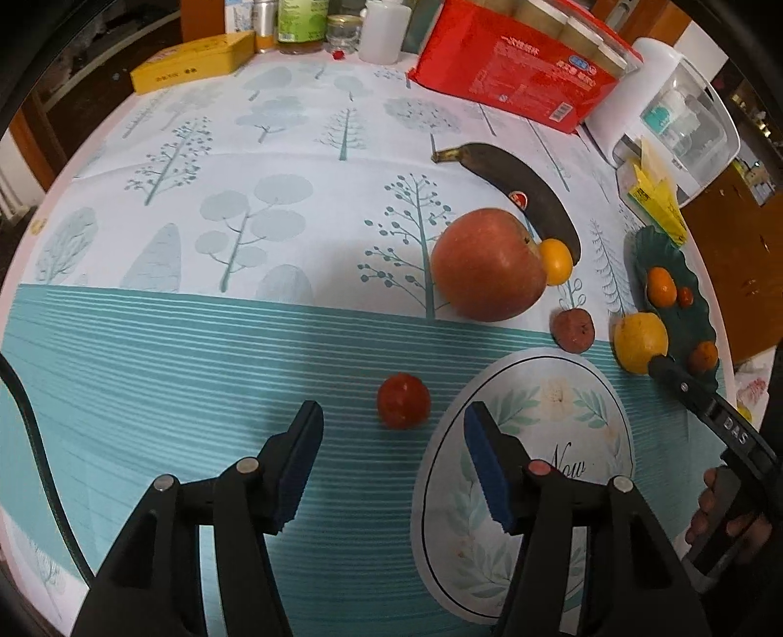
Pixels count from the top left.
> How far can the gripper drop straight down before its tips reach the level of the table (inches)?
The tips are 1.0 inches up.
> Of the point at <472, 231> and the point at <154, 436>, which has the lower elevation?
It's the point at <154, 436>.
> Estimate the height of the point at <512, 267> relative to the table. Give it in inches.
It's 2.1 inches up.
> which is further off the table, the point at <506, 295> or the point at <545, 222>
It's the point at <506, 295>.
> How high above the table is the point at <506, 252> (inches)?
It's 2.2 inches up.
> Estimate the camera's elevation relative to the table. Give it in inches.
The camera is at 6.2 inches.
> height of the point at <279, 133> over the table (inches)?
It's 0.0 inches up.
